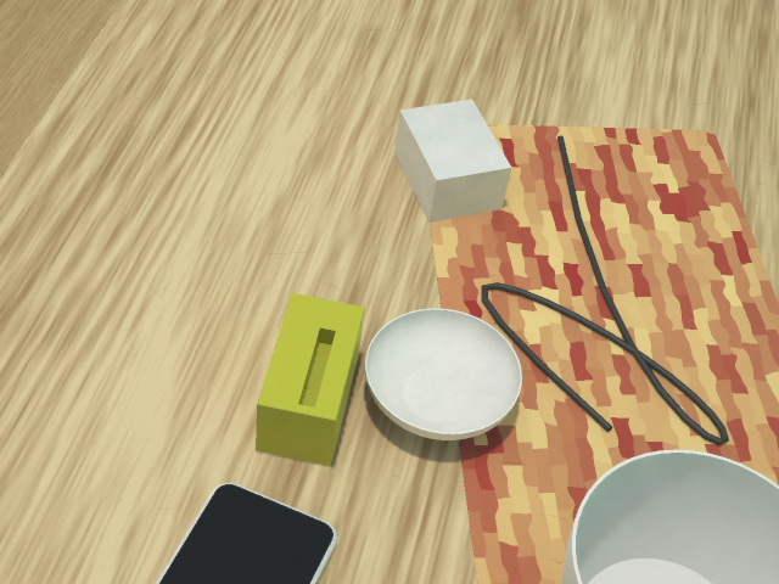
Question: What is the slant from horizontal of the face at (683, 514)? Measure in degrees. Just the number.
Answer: 76

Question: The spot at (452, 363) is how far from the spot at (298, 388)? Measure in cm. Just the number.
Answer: 12

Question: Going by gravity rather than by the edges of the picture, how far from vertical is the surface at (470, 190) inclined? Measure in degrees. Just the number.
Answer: 0

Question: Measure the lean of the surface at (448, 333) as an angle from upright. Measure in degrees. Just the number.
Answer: 46

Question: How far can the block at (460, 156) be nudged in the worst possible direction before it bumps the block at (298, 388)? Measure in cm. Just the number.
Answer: 13

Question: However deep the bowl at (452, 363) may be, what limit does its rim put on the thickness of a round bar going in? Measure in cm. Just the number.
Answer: 9

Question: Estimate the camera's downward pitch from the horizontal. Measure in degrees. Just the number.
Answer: 48

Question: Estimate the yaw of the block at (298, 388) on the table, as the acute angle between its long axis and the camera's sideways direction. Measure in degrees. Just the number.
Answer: 80

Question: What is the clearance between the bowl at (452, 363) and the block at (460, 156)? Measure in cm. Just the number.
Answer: 10

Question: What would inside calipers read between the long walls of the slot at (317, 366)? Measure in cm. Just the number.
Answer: 1

